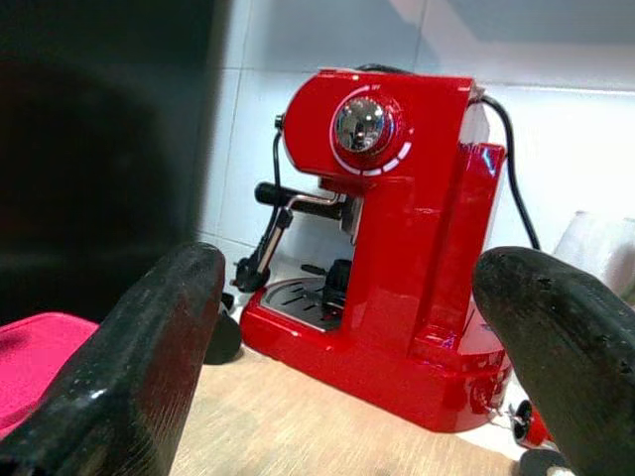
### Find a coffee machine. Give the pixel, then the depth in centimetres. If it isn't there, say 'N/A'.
398,228, 33.1 centimetres

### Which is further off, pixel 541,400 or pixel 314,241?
Pixel 314,241.

